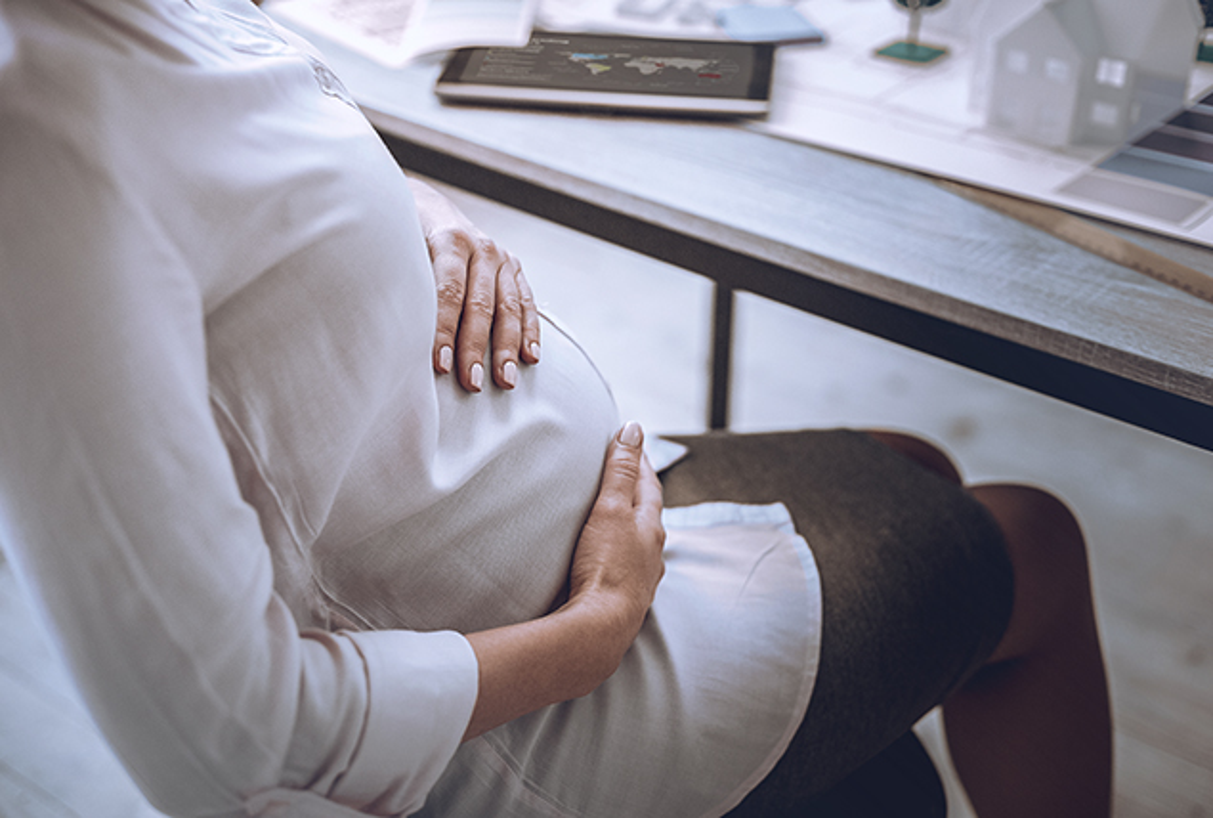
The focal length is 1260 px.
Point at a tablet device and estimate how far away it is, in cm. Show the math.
Location: (616, 75)
Edge pixels: (444, 71), (768, 75)
Span in the image = sqrt((768 - 444)^2 + (75 - 71)^2) = 324 px
Real span: about 23.5 cm
Distance = focal length * real span / span in the image = 1260 * 23.5 / 324 = 91.4 cm
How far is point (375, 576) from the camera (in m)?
0.603
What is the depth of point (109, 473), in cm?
47.5
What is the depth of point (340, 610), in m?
0.603
